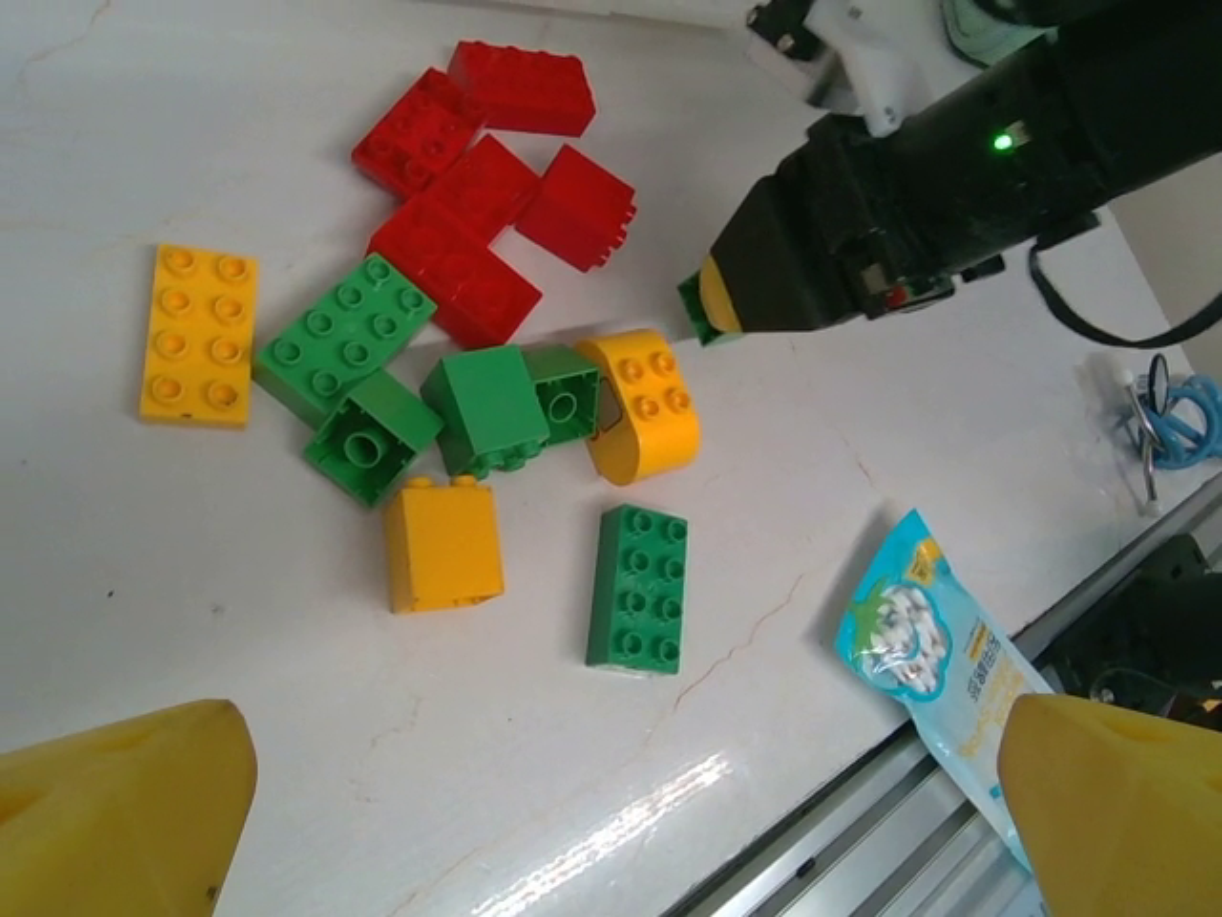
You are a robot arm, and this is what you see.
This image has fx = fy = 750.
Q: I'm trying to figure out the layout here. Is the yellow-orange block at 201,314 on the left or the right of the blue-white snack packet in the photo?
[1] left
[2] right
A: [1] left
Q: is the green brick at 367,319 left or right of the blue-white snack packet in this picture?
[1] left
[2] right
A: [1] left
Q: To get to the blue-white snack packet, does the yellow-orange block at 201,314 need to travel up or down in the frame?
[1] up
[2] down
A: [2] down
